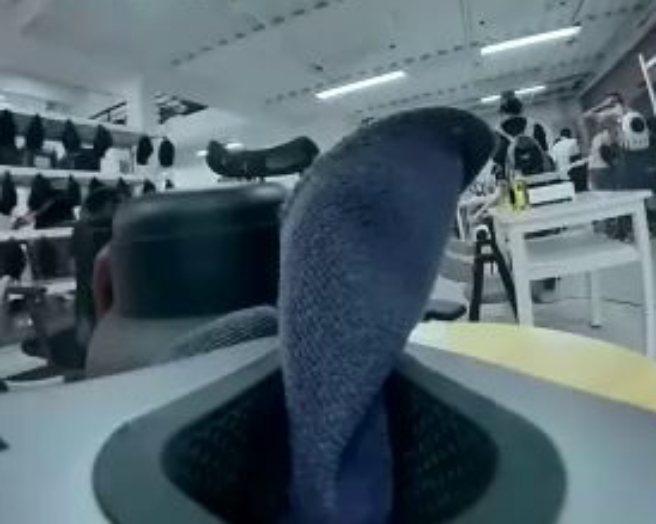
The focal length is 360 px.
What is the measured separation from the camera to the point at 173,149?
10.658ft

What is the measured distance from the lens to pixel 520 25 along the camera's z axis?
357.0cm

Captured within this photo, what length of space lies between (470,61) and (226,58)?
132.97 inches

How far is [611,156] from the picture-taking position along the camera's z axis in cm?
316.9

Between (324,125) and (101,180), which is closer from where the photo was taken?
(101,180)

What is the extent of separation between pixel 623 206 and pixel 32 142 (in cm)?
339.3

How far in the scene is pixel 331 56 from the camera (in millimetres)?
4089

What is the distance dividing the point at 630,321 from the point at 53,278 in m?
3.73

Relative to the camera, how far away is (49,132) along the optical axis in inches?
86.81

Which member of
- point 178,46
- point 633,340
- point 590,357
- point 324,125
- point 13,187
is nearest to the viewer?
point 590,357

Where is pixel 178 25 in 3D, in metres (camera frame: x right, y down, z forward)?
(-1.506, -2.208, 2.857)

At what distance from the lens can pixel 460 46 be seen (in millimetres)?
4159

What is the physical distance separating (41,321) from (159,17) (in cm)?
278.5

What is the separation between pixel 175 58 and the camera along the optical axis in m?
3.53

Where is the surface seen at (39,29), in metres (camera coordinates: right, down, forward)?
(-2.692, -1.901, 2.328)

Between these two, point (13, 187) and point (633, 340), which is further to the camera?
point (13, 187)

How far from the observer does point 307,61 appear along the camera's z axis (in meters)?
4.14

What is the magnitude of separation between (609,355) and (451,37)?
15.659ft

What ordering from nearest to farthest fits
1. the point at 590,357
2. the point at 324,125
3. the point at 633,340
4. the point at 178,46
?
the point at 590,357 → the point at 633,340 → the point at 178,46 → the point at 324,125

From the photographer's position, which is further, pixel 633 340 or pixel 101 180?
pixel 101 180

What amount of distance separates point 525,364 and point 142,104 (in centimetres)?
428.5

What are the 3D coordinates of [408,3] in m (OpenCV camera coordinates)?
(0.818, -2.547, 2.947)

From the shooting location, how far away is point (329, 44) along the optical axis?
3.75m
